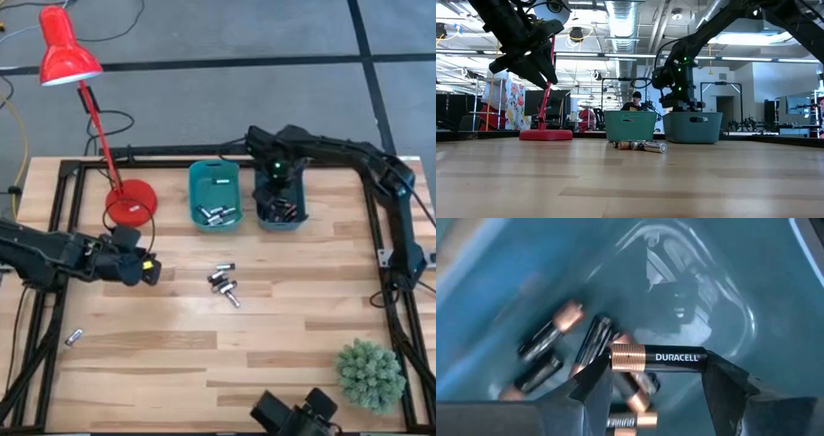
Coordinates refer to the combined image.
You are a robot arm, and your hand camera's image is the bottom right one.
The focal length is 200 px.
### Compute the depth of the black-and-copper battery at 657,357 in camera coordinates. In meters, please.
roughly 0.090 meters

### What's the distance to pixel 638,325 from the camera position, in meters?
roughly 0.129 meters

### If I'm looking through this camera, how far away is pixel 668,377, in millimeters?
roughly 144 millimeters

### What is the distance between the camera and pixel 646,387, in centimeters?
roughly 13.4 centimeters

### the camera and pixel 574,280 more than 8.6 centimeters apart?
yes

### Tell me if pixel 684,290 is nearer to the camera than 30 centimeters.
yes

